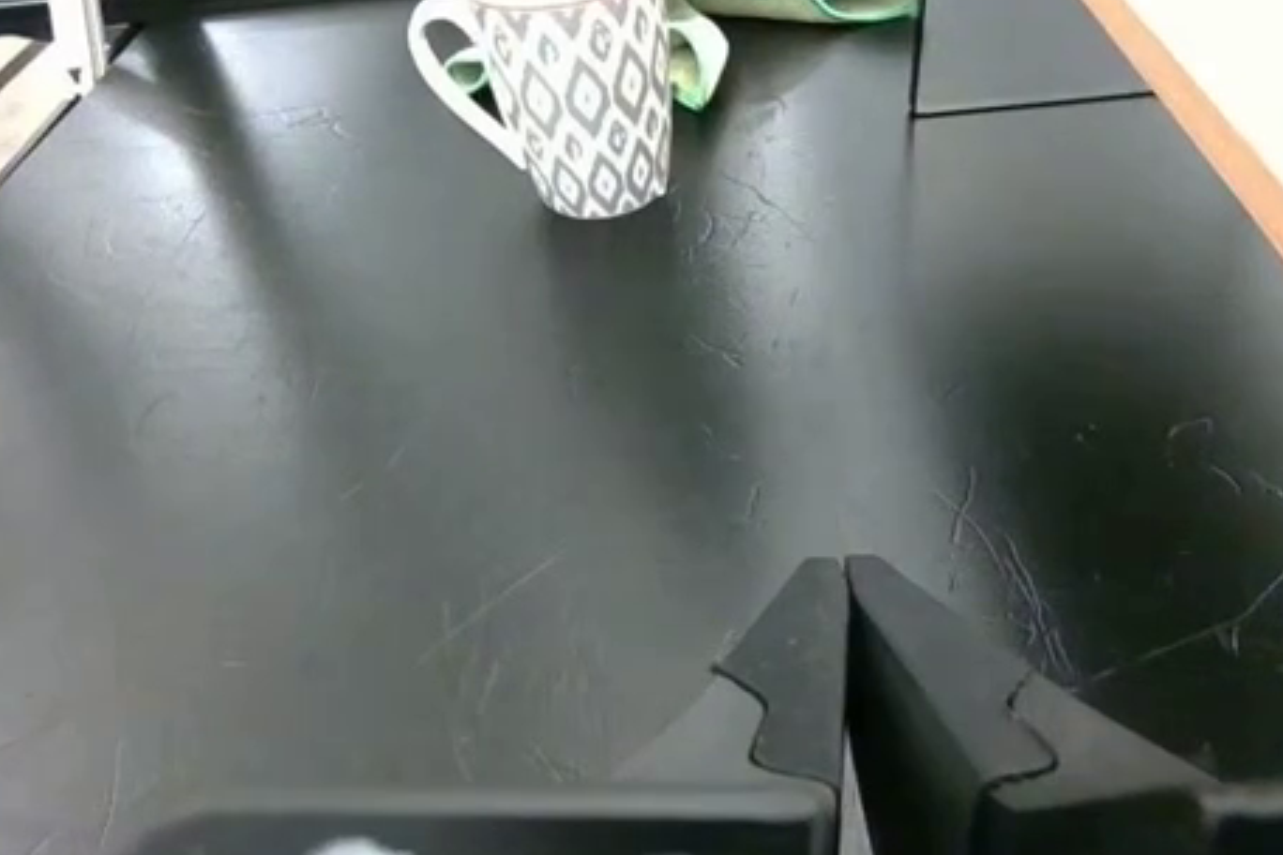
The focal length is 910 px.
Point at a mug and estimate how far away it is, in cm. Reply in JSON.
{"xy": [555, 1], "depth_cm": 35.1}
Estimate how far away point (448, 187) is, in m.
0.458
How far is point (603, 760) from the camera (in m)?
0.252
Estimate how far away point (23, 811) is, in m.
0.253
